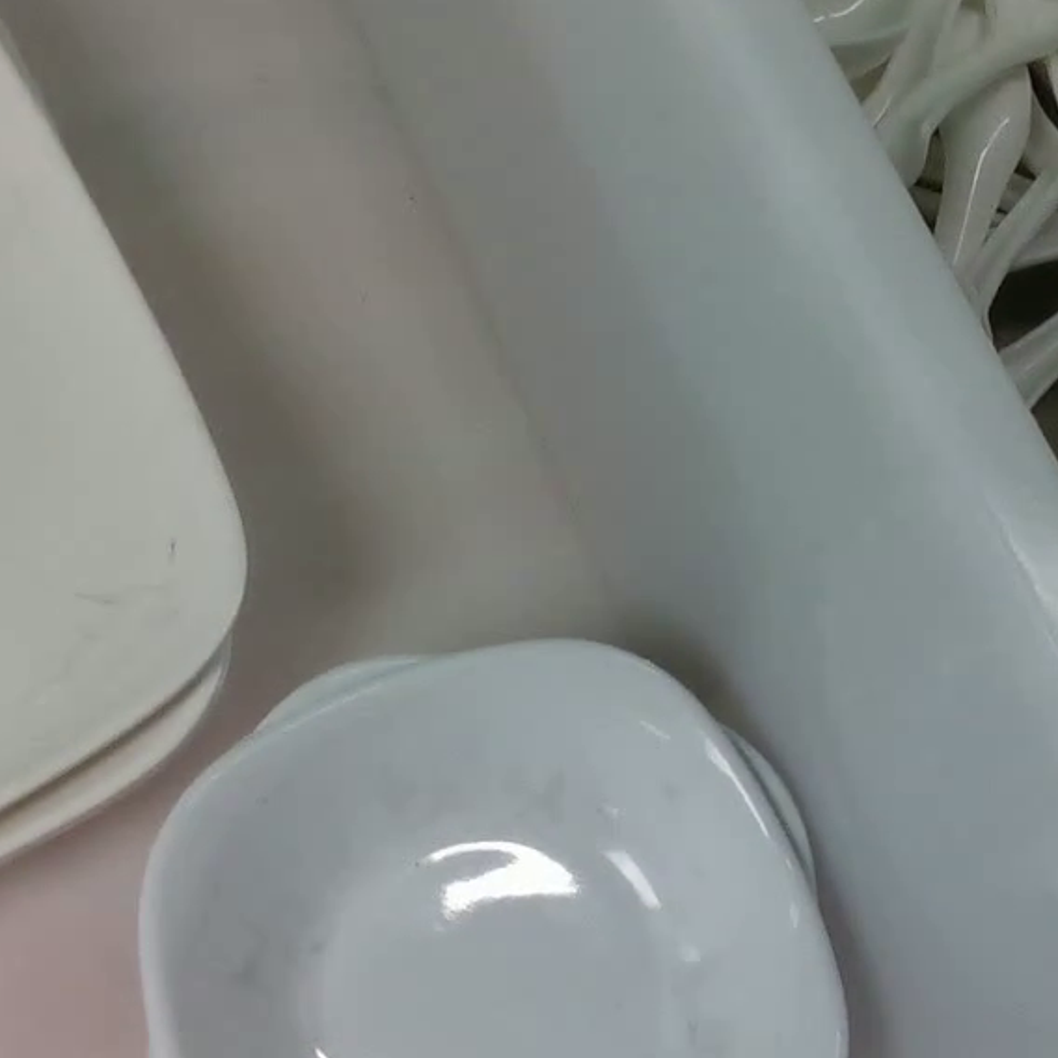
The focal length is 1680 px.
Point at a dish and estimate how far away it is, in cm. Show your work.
Position in the image: (494, 941)
Edge pixels: (140, 940), (827, 940)
Apparent size = 827 - 140 = 687 px
True size: about 13.1 cm
Distance = focal length * true size / apparent size = 1680 * 13.1 / 687 = 32.0 cm
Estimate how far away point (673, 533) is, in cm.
37.4
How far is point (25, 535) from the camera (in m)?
0.37
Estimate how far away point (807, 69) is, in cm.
30.1
